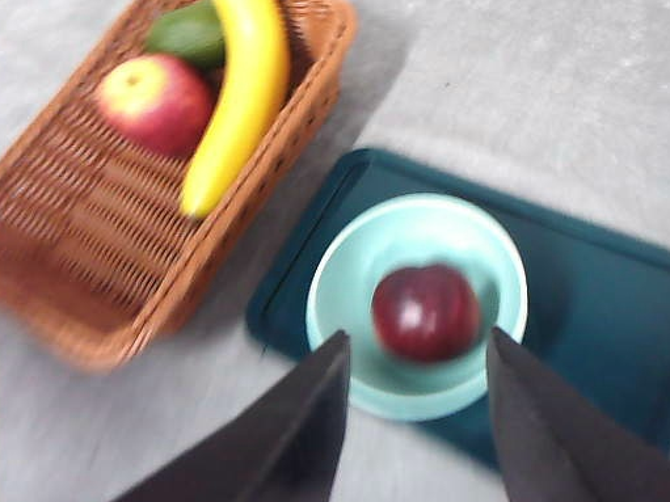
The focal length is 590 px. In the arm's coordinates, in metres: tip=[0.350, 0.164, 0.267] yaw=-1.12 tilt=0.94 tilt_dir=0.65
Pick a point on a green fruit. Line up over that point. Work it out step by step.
Green fruit: pixel (189, 32)
Spot straight below the gripper: (524, 483)
Error right in the picture: about -0.209 m
Error up in the picture: about 0.292 m
Picture right, in the arm's axes = (cos(yaw), sin(yaw)) = (cos(-1.12), sin(-1.12)) = (0.436, -0.900)
Picture up, in the arm's axes = (-sin(yaw), cos(yaw)) = (0.900, 0.436)
Move = error right * picture right + error up * picture up = -0.209 * (0.436, -0.900) + 0.292 * (0.900, 0.436) = (0.172, 0.315) m
Target = tip + move = (0.350, 0.164) + (0.172, 0.315) = (0.522, 0.479) m
Length of the move = sqrt(0.172^2 + 0.315^2) = 0.359 m
Lined up already (within 0.02 m)? 0.359 >= 0.02, so no
